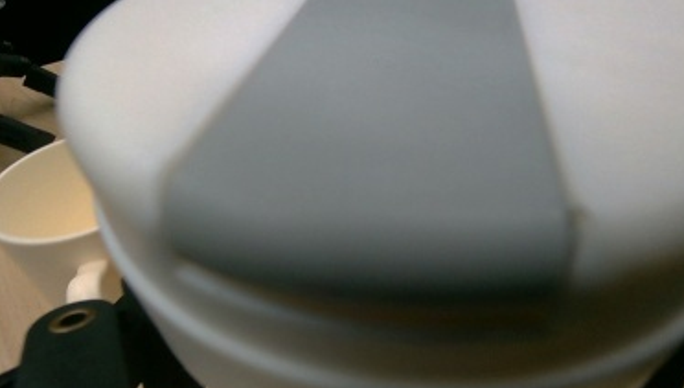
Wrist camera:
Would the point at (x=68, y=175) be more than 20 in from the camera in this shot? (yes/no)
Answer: No
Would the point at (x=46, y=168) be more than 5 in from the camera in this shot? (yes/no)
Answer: Yes
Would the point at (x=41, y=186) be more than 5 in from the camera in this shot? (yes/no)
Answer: Yes
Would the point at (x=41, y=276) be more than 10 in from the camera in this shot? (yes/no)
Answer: No
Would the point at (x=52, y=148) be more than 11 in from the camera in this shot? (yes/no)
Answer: No
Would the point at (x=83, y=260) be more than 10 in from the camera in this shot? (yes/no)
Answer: No
